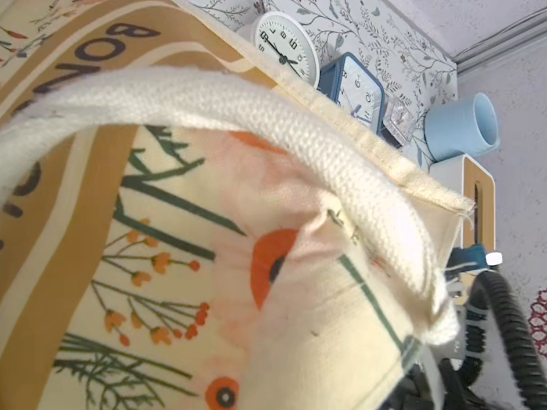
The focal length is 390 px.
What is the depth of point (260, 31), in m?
0.421
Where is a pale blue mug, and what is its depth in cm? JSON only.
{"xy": [461, 123], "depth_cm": 65.4}
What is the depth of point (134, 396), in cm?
13.8
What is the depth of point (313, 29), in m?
0.531
